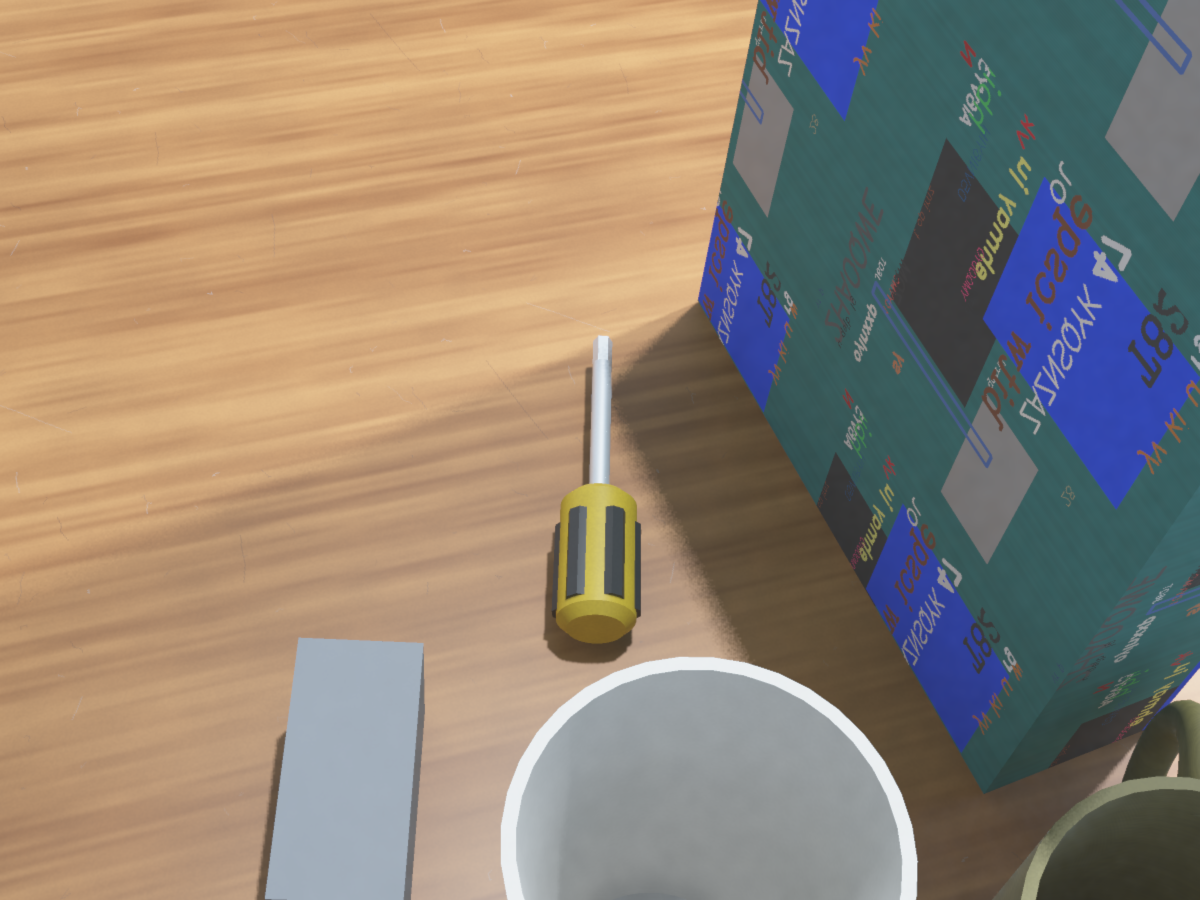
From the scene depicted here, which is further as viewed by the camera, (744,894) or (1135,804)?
(744,894)

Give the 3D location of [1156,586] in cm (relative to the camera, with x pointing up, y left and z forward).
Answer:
(-3.1, -12.4, 35.6)

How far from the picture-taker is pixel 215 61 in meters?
0.585

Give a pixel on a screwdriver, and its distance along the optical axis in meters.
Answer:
(598, 535), 0.453 meters

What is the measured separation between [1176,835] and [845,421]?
0.143 m

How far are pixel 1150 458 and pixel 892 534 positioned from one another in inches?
4.99

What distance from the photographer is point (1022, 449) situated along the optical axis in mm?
373

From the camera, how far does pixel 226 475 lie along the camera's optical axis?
482 mm

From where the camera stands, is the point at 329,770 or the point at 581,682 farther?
the point at 581,682

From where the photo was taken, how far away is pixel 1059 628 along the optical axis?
1.246 feet

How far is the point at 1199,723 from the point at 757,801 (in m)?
0.109

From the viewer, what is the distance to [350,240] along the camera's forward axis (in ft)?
1.773

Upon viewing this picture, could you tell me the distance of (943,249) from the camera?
381 mm

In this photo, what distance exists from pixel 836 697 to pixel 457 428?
0.143m

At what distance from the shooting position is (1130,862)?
395 mm

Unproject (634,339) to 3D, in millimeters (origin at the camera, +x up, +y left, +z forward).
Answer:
(37, -11, 526)

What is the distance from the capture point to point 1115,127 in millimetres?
309
